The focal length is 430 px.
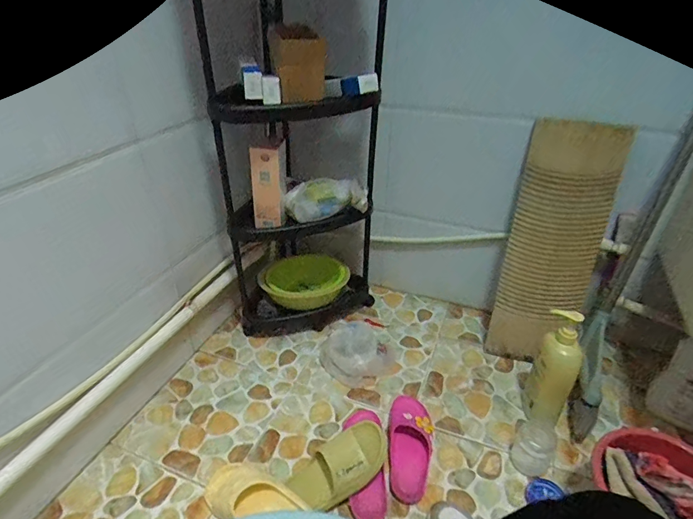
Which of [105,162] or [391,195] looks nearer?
[105,162]

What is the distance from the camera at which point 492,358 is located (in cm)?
109.8

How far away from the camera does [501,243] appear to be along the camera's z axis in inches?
43.22

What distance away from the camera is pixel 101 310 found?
92.9cm

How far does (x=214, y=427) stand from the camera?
962mm

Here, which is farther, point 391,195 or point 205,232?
point 391,195

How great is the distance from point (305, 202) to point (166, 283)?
1.245 ft

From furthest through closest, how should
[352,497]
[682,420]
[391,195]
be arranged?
1. [391,195]
2. [682,420]
3. [352,497]

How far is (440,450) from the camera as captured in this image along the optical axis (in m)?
0.895

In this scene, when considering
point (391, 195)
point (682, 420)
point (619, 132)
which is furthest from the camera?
point (391, 195)

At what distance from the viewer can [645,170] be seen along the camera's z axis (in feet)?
2.563

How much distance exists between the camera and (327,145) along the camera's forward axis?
3.517 feet

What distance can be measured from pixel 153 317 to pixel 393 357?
1.970 ft

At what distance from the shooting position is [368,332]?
1.084 meters

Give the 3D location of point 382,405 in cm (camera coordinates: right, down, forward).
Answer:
(8.5, 34.3, 100.9)

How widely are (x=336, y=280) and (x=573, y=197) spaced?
0.658 metres

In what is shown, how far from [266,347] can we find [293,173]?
484 millimetres

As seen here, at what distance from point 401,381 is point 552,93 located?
71.2cm

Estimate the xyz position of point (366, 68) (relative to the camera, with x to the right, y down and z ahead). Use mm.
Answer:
(41, -386, 864)

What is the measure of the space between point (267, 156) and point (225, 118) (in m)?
0.117

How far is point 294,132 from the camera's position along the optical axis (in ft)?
3.647

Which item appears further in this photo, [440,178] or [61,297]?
[440,178]

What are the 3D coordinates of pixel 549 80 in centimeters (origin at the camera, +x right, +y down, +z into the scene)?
(29.7, -26.2, 62.6)
